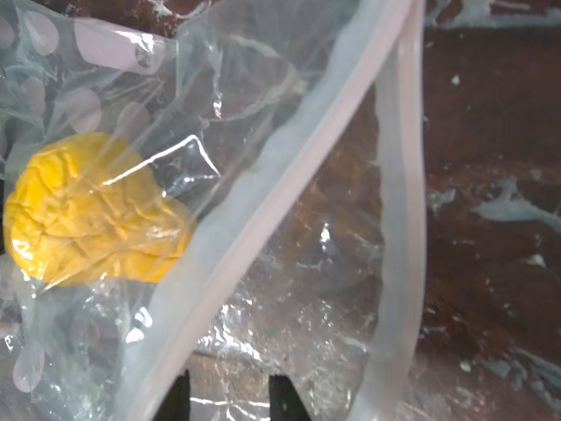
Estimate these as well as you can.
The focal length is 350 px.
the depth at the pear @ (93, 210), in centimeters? 13.1 cm, roughly.
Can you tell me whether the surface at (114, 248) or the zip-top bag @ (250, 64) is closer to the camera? Looks like the surface at (114, 248).
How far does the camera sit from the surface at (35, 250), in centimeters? 12.8 cm or so.
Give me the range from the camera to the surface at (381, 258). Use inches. 5.8 in or so.
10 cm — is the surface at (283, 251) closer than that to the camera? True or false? false
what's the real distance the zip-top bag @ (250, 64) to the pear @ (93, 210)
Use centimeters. Around 9.4 cm, point to point.
